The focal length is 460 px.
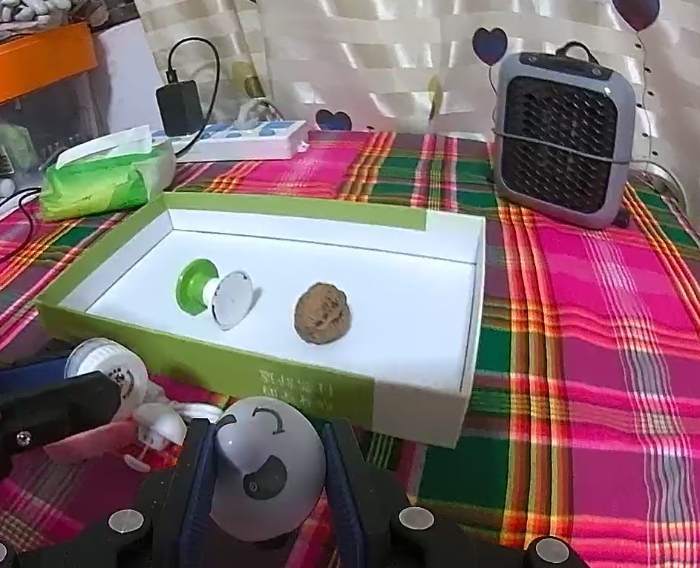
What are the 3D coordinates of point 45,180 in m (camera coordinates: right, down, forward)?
(-0.311, -0.116, 0.392)

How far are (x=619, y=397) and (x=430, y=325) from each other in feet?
0.370

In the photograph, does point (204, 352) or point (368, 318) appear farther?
point (368, 318)

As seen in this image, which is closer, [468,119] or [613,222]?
[613,222]

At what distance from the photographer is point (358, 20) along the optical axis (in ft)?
1.524

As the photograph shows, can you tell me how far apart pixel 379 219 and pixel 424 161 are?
20.1 cm

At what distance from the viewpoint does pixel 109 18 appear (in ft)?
1.765

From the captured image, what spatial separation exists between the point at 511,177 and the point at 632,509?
27.6 centimetres

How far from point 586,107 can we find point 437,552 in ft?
1.085

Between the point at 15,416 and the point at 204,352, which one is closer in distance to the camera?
the point at 15,416

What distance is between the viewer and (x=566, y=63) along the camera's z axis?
0.295 meters

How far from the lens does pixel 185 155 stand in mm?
501

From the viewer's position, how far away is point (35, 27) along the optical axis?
0.407 metres

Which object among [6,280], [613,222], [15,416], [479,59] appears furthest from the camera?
[479,59]

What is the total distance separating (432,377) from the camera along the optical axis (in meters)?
0.218

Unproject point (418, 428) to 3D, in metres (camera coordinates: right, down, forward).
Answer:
(0.030, 0.059, 0.182)

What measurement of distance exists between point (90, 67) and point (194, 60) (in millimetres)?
169

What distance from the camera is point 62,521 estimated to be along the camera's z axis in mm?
146

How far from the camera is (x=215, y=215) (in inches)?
13.01

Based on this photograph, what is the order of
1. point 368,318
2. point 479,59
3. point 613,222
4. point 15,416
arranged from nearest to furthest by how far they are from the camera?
point 15,416
point 368,318
point 613,222
point 479,59

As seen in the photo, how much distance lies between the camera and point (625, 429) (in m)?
0.185

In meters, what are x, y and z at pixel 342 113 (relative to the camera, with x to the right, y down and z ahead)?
(-0.003, -0.217, 0.553)
